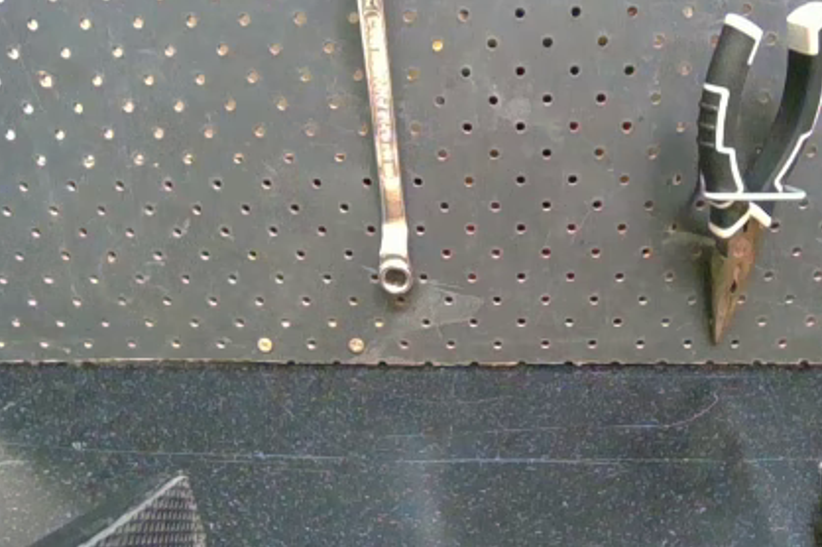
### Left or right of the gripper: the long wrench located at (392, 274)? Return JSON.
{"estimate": "left"}

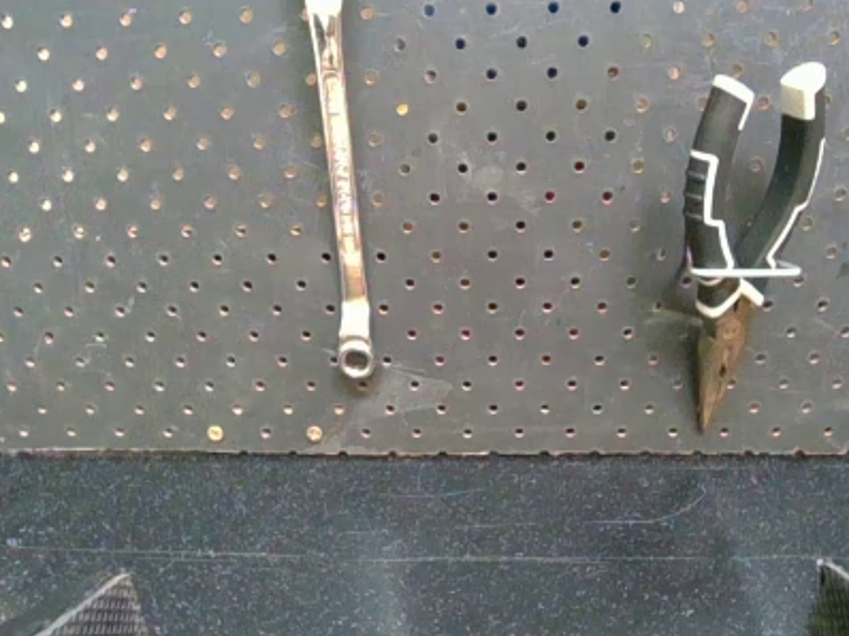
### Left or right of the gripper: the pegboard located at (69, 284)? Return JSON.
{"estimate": "left"}

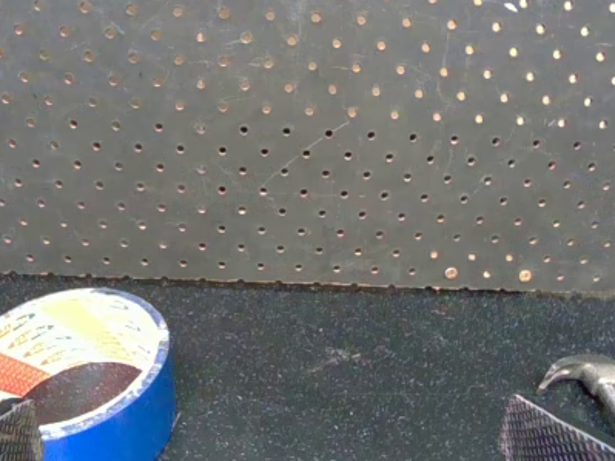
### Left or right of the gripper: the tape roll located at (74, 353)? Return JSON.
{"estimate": "left"}

